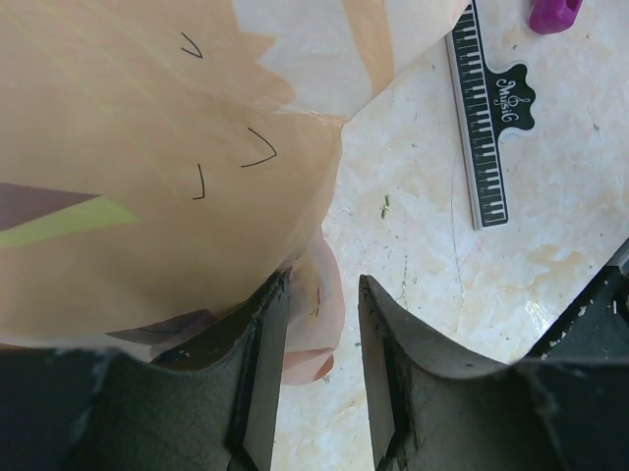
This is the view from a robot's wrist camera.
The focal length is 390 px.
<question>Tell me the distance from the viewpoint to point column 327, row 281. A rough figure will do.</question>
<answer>approx. 0.20 meters</answer>
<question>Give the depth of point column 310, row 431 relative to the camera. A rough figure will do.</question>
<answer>approx. 0.20 meters</answer>
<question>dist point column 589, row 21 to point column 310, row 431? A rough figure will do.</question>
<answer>approx. 0.34 meters</answer>
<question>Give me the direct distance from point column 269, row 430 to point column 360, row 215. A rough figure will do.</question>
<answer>approx. 0.13 meters</answer>
